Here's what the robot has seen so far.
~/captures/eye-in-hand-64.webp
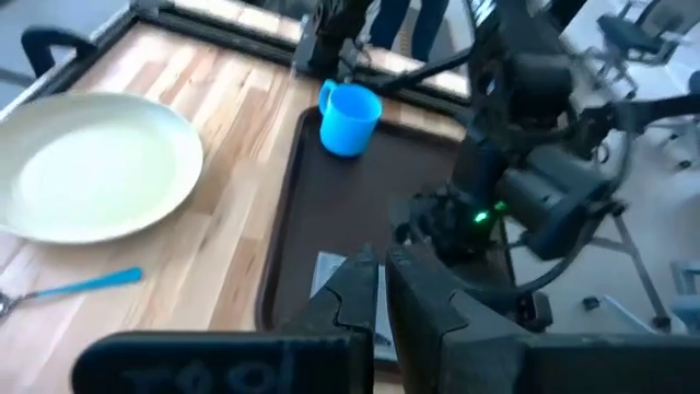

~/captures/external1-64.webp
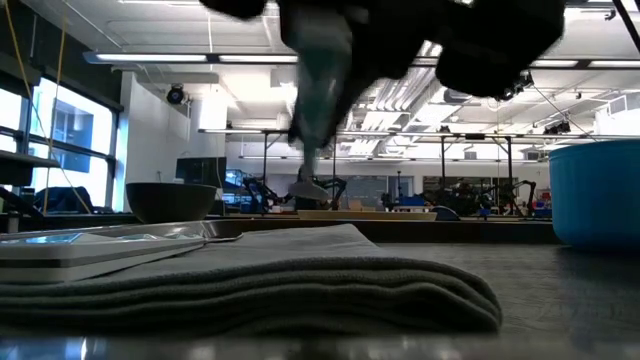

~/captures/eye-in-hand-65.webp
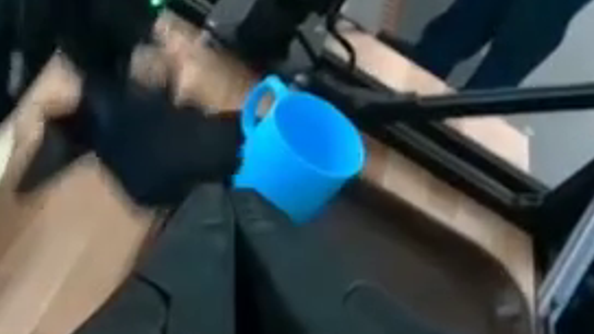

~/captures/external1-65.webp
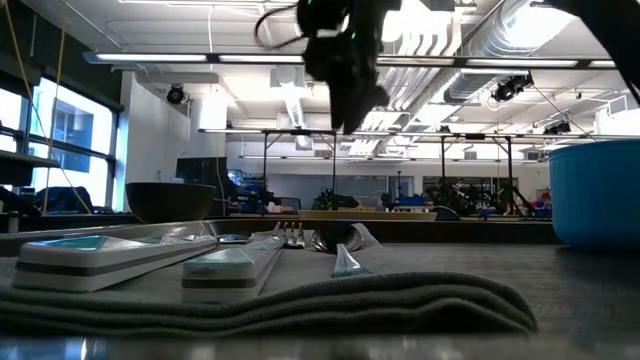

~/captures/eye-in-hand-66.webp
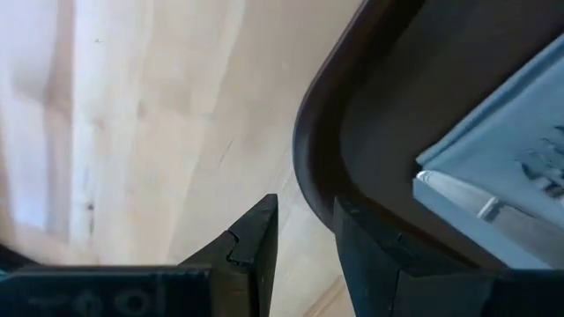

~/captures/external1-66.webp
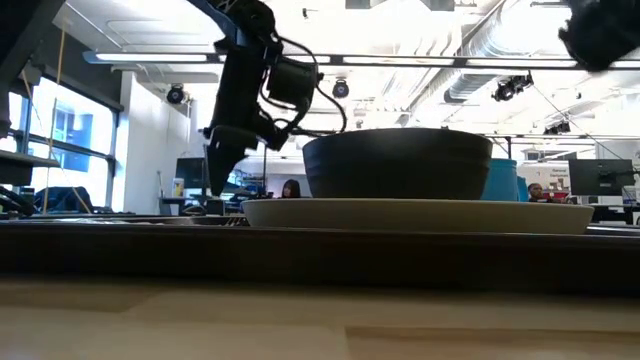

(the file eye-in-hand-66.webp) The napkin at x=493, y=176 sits 15 centimeters from the camera.
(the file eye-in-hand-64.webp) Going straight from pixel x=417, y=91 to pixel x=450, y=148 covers 18 centimeters.
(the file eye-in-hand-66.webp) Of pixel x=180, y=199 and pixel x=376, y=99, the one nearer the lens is pixel x=376, y=99.
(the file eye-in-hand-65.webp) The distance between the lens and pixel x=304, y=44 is 77 centimeters.
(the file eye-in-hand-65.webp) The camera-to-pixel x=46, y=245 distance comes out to 50 centimeters.
